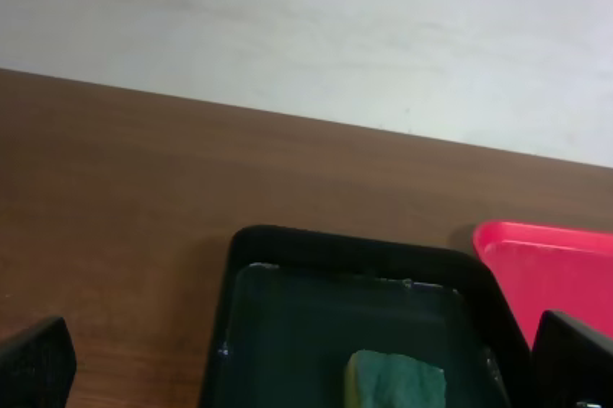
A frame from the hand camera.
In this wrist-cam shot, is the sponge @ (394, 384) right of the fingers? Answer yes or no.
yes
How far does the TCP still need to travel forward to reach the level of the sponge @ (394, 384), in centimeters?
10.9cm along the approach axis.
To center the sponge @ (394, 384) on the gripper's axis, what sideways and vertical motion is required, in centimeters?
Move the gripper 4.9cm to the right and 14.5cm down.
